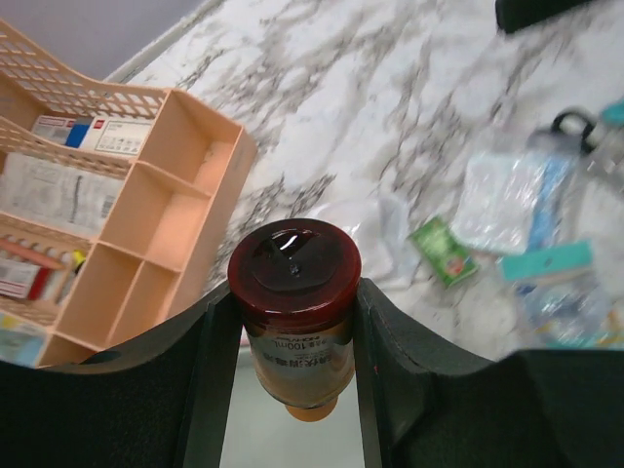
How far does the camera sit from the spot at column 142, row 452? 6.4cm
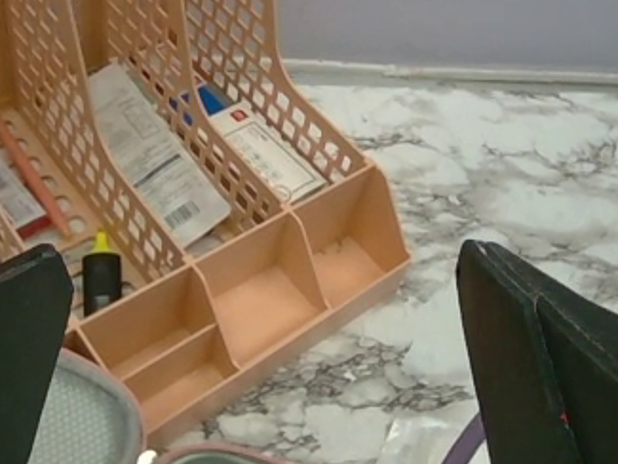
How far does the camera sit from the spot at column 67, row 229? 55.8cm
